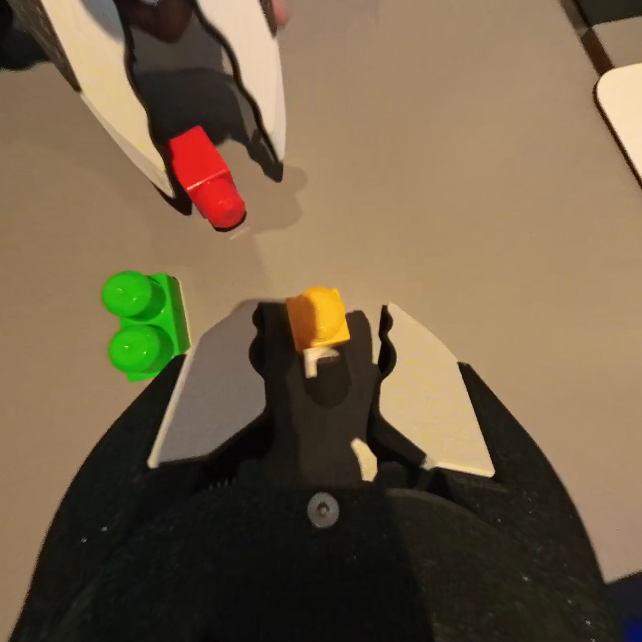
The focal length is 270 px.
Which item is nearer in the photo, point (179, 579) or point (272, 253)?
point (179, 579)

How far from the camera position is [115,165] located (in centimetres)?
20.3

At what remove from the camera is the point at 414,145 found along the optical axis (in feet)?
0.724

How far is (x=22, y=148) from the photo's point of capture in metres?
0.201

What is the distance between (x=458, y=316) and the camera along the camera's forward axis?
0.646 ft

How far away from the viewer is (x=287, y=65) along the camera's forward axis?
0.746ft

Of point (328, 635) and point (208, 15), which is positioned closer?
point (328, 635)

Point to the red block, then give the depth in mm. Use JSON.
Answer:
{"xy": [204, 177], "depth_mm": 170}

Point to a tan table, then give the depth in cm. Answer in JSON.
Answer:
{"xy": [451, 209], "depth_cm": 21.2}

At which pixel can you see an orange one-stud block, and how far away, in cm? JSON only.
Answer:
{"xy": [319, 321], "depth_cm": 13.2}

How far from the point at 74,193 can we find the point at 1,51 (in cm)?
14.2

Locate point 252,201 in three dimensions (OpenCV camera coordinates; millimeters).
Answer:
(-52, -90, 204)

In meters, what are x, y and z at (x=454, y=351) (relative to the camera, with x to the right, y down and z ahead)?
(0.095, 0.022, 0.192)

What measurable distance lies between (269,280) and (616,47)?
0.388 metres

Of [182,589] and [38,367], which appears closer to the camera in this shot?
[182,589]

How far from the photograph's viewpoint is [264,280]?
0.194m

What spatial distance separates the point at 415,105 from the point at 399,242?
12.6cm

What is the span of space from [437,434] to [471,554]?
25 millimetres

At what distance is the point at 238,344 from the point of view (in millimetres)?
94

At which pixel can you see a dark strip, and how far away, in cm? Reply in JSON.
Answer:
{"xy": [591, 45], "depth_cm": 25.2}

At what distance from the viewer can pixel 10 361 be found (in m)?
0.174
